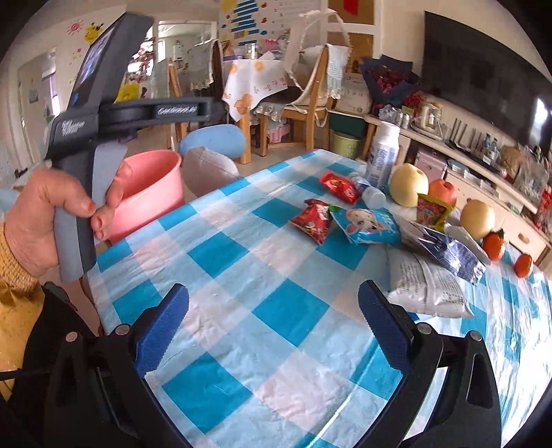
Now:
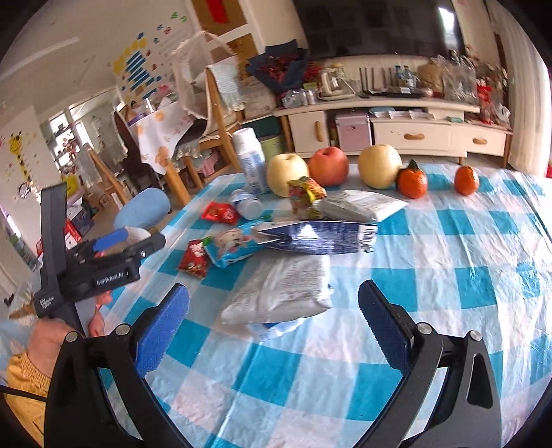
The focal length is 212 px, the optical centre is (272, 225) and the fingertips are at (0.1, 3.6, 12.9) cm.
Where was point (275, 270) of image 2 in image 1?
[425, 269]
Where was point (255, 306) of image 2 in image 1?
[423, 297]
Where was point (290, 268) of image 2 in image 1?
[437, 273]
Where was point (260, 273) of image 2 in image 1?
[412, 267]
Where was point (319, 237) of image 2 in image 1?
[456, 256]
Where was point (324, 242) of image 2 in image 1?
[456, 262]
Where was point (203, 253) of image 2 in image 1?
[326, 219]
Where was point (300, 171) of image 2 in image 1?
[424, 189]
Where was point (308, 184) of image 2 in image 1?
[449, 207]
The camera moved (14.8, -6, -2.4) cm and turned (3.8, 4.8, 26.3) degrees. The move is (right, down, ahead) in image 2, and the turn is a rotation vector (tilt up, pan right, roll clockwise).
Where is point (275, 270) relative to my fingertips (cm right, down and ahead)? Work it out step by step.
Same point in image 1: (425, 269)
Lens distortion: too large to triangulate
Depth by eye ≈ 21.0 cm
Right of the camera ≈ 0.2 cm
Down from the camera ≈ 4.6 cm
Offset = (right, down, depth) - fingertips = (0.2, 4.6, 21.0) - (0.1, 3.6, 12.9) = (0.1, 1.0, 8.1) cm
If I closed now, would that point be between the fingertips? no
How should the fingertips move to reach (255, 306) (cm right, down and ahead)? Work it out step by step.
Same point in image 1: (423, 297)
Lens distortion: too large to triangulate
Depth by eye ≈ 17.3 cm
Right of the camera ≈ -1.5 cm
Down from the camera ≈ 7.1 cm
Offset = (right, down, depth) - fingertips = (-1.5, 7.1, 17.3) - (0.1, 3.6, 12.9) = (-1.6, 3.5, 4.4) cm
If I closed now, would that point be between the fingertips? no
